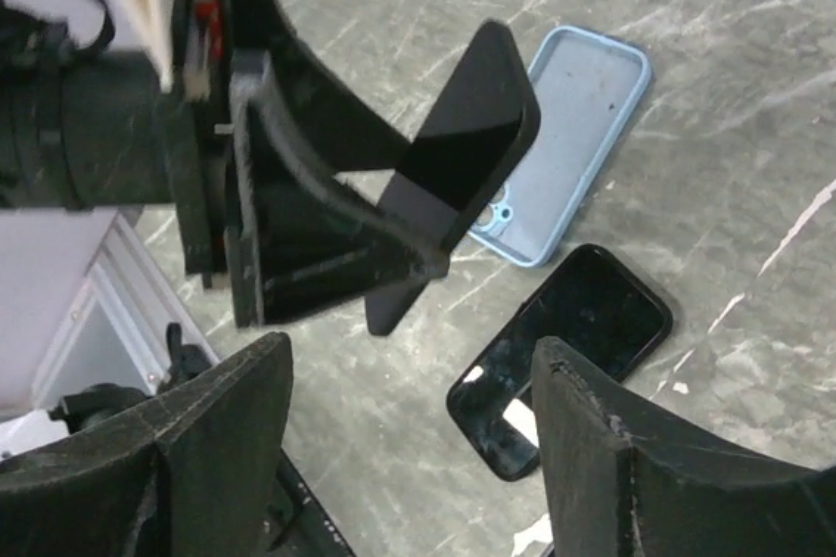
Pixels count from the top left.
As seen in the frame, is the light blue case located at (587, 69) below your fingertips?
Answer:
No
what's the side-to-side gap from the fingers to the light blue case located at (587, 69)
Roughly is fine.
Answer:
10 cm to the right
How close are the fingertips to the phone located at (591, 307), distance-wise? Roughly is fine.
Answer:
Roughly 26 cm
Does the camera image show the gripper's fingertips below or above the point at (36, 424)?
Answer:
Above
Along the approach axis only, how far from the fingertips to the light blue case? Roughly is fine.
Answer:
Roughly 28 cm
